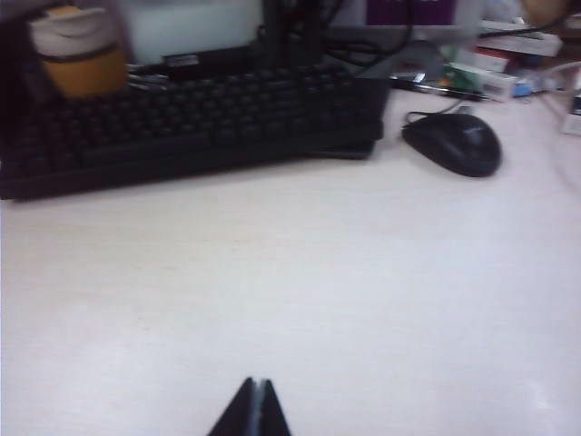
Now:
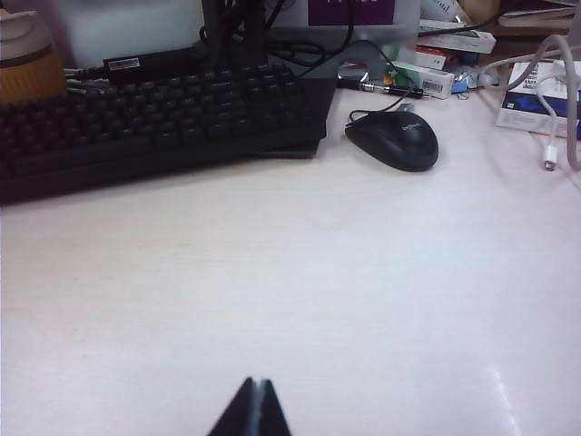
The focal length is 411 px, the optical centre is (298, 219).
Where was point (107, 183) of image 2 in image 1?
[166, 176]
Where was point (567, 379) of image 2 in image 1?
out of view
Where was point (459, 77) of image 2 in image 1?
[522, 80]
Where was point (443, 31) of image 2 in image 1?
[505, 32]
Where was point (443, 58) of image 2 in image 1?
[504, 60]
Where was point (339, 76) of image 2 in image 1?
[395, 77]
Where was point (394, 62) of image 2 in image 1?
[452, 63]
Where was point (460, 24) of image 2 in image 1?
[523, 25]
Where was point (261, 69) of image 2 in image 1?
[318, 68]
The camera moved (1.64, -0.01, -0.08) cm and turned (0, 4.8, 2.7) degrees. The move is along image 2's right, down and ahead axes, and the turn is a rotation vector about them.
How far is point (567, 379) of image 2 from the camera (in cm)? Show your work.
Same point in image 1: out of view, so can't triangulate
Depth by eye ~ 22.2 cm
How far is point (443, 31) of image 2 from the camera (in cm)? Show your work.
Same point in image 1: (505, 32)
Lens distortion: small
Corrected for the turn = (505, 32) rotated by (0, -4.8, -2.7) degrees = (455, 30)
Disparity in x = 455 - 443 = 12 px
Pixels from centre = 455 - 298 = 157 px
Depth = (focal length * move right - pixels from centre * move ahead) / disparity = (411 * 1.64 - 157 * (-0.08)) / 12 = (674.04 - (-12.56)) / 12 = 686.6 / 12 = 57.2 cm
